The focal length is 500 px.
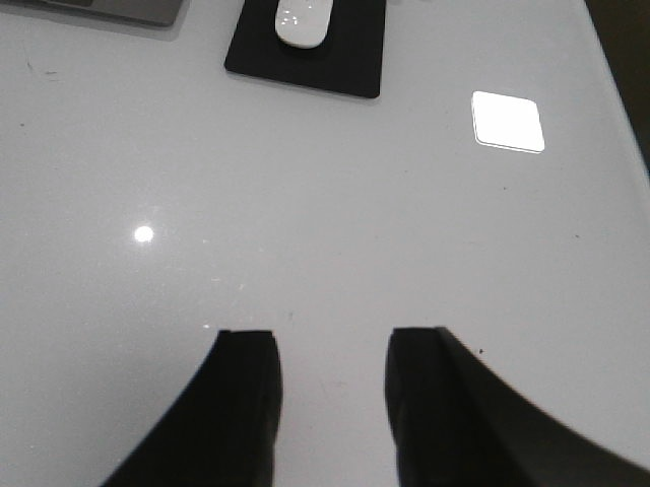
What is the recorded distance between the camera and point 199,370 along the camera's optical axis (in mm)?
96

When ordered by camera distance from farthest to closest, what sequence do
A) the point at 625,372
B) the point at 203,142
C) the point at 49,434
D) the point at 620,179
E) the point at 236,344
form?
the point at 620,179 → the point at 203,142 → the point at 625,372 → the point at 49,434 → the point at 236,344

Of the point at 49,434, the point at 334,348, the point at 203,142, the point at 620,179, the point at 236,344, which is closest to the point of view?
the point at 236,344

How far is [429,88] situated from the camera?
54.5 centimetres

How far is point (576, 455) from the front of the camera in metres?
0.07

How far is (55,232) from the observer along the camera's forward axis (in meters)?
0.39

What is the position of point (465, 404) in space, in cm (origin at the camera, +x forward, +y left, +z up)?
(8.6, -2.5, -3.0)

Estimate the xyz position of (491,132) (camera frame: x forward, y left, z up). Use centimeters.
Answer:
(52.3, -17.6, 10.4)

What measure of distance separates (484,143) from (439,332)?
1.444 ft

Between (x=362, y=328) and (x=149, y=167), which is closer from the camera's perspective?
(x=362, y=328)

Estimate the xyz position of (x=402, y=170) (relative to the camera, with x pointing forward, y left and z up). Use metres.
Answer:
(0.476, -0.077, 0.058)

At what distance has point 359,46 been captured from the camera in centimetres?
56.3

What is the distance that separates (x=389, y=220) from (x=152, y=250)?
7.88 inches

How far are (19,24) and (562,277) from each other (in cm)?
57.2

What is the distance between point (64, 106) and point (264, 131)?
0.593 feet

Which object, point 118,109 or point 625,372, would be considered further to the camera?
point 118,109

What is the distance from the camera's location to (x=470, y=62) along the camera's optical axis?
0.58 m

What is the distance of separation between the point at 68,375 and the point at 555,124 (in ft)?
1.69

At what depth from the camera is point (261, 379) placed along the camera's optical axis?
9.2cm

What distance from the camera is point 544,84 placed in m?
0.58

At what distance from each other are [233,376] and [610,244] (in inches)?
18.40

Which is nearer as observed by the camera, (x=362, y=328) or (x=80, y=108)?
(x=362, y=328)

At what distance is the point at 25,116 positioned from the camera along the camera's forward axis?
1.460ft
